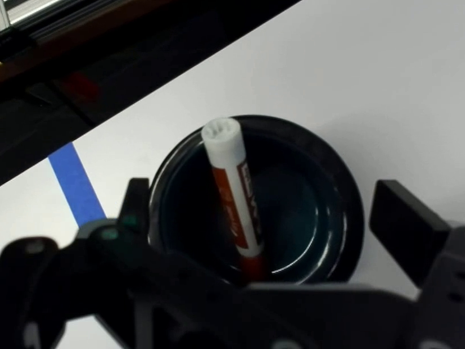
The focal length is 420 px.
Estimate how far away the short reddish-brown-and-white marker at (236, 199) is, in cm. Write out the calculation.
True size: about 1.6 cm
Endpoints: (221, 203), (253, 196)
Apparent size = sqrt((253 - 221)^2 + (203 - 196)^2) = 33 px
Distance = focal length * true size / apparent size = 420 * 1.6 / 33 = 20.4 cm
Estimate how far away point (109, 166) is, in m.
0.32
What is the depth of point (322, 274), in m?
0.20
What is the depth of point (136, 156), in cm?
31.5
